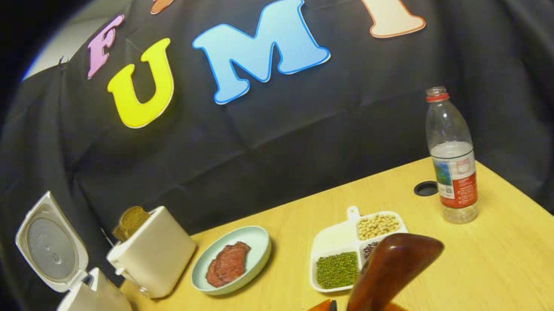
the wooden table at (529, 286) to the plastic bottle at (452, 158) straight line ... 208 millimetres.
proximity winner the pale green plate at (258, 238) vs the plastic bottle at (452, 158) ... The plastic bottle.
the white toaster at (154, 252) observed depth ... 486 millimetres.
